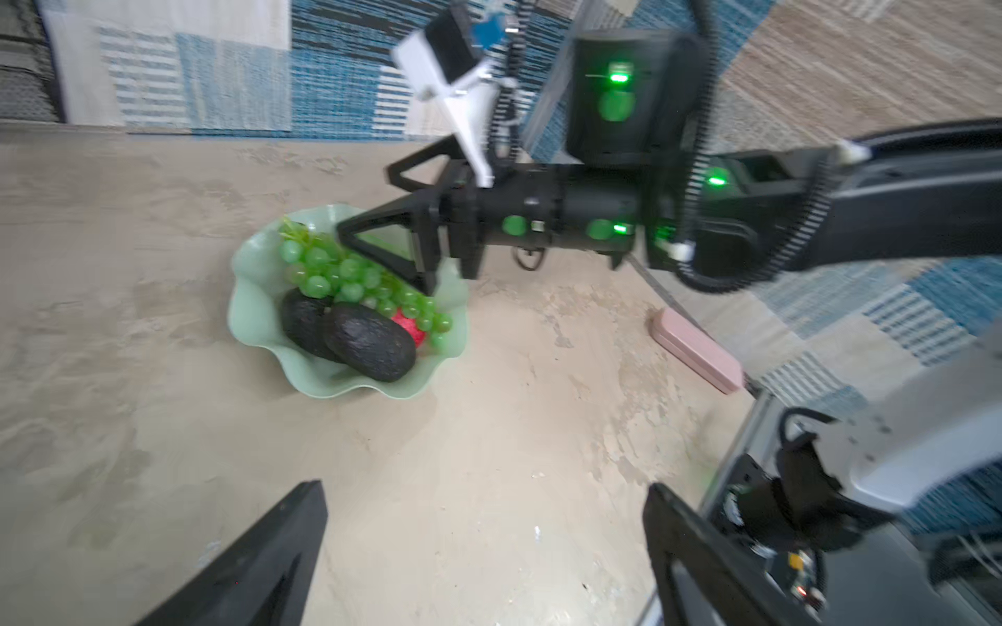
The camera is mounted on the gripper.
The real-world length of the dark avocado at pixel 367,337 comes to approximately 3in.
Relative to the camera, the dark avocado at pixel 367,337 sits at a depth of 12in.
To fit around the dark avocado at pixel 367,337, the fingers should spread 2in.
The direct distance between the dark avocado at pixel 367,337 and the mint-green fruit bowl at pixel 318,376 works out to 2in.
